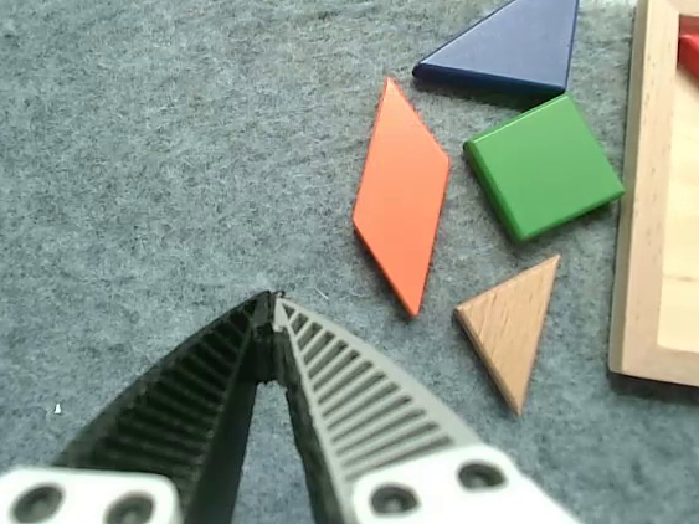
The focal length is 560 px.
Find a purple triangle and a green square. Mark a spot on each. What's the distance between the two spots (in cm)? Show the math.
Purple triangle: at (515, 39), depth ≈ 17.6 cm
Green square: at (543, 165), depth ≈ 17.0 cm
Offset in the image plane ≈ 4.1 cm
Depth offset = 17.6 - 17.0 = 0.6 cm
Distance = √(offset in the image plane² + depth offset²) = √(4.1² + 0.6²) = 4.1 cm
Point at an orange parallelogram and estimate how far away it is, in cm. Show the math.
Position in the image: (402, 194)
Edges: (359, 188), (442, 206)
Apparent span = √((442 - 359)² + (206 - 188)²) = 85 px
True span ≈ 2.5 cm
Distance from the camera = focal length · true span / apparent span = 560 · 2.5 / 85 = 16.5 cm
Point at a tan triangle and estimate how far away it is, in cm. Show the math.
Position in the image: (512, 319)
Edges: (455, 314), (540, 335)
Apparent span = √((540 - 455)² + (335 - 314)²) = 88 px
True span ≈ 2.5 cm
Distance from the camera = focal length · true span / apparent span = 560 · 2.5 / 88 = 15.9 cm
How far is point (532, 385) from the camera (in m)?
0.169
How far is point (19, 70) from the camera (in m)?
0.198
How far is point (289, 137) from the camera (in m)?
0.186
